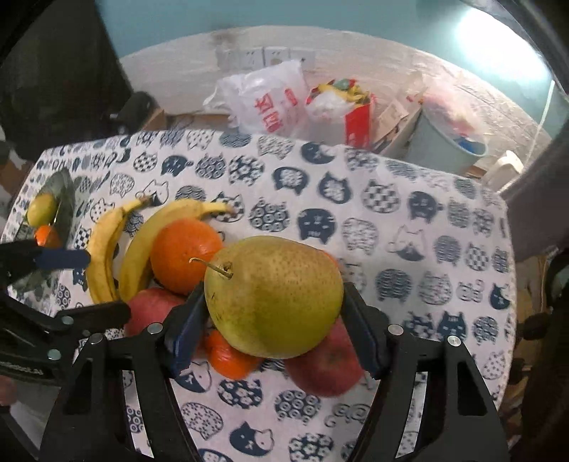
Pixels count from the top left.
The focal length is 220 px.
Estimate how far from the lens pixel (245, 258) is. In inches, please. 3.5
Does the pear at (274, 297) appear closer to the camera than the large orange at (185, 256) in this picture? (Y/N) Y.
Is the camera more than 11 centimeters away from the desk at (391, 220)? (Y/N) Y.
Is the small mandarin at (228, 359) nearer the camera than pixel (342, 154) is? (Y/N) Y.
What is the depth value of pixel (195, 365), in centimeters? 16.9
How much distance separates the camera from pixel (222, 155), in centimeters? 24.7
